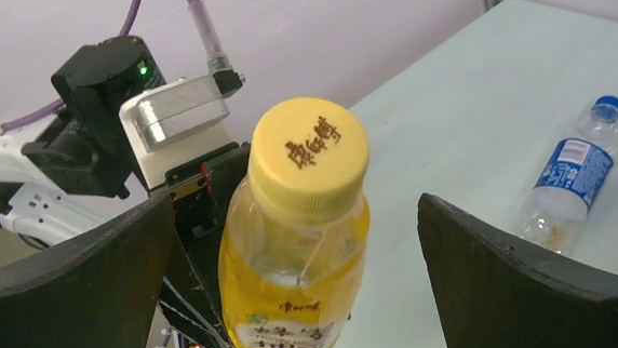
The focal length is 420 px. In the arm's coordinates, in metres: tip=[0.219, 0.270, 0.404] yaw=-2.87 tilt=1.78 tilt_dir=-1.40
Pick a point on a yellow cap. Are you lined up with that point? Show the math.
Yellow cap: pixel (309, 159)
Spot straight below the gripper: below the image
Offset right in the image ~ 0.022 m
Offset up in the image ~ -0.028 m, after correcting for the viewing angle (in raw pixels, the point is above the landing spot)
Image right, in the arm's axes = (cos(yaw), sin(yaw)) = (cos(-2.87), sin(-2.87)) = (-0.963, -0.268)
Image up, in the arm's axes = (-sin(yaw), cos(yaw)) = (0.268, -0.963)
Move = offset right * image right + offset up * image up = 0.022 * (-0.963, -0.268) + (-0.028) * (0.268, -0.963) = (-0.029, 0.021) m
Target = tip + move = (0.219, 0.270) + (-0.029, 0.021) = (0.190, 0.291) m
Distance to move = sqrt((-0.029)**2 + 0.021**2) = 0.036 m
Lined up (within 0.02 m)? 0.036 >= 0.02, so no
